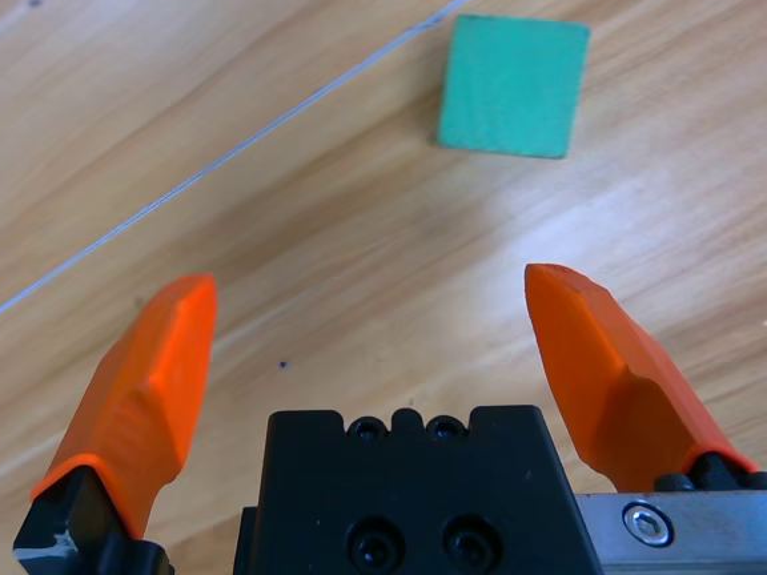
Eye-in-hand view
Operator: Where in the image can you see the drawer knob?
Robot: I don't see any drawer knob in this image.
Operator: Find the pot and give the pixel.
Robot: I can't spot any pot.
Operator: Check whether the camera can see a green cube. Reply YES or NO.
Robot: YES
